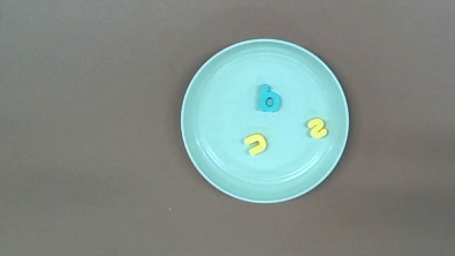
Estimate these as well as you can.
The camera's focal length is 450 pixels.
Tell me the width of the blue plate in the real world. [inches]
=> 7.8
